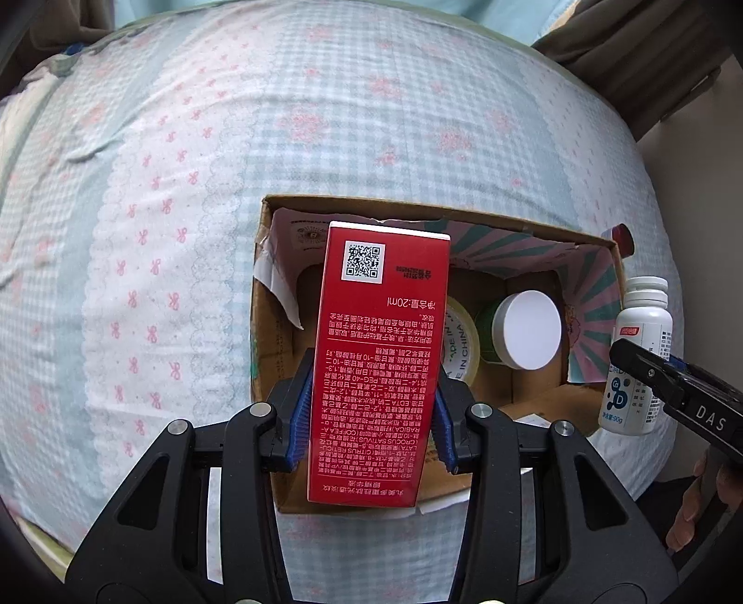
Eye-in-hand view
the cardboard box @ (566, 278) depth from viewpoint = 0.276 metres.
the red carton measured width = 0.039 metres.
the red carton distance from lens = 0.087 metres.
